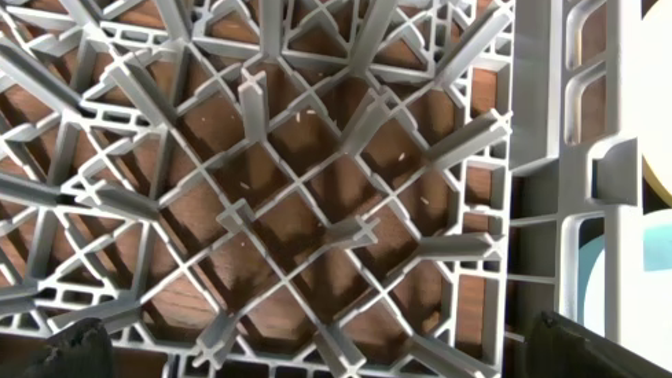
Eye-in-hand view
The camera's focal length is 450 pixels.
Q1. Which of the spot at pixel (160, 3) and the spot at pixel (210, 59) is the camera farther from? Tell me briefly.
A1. It's the spot at pixel (210, 59).

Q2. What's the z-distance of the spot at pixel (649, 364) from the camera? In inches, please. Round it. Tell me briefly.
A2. It's 3 in away.

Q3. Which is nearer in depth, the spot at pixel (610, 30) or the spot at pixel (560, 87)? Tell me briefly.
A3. Pretty sure it's the spot at pixel (610, 30).

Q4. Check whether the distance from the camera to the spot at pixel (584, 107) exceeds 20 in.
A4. No.

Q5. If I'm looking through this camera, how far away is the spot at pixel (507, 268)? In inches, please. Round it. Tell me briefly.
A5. 11 in or so.

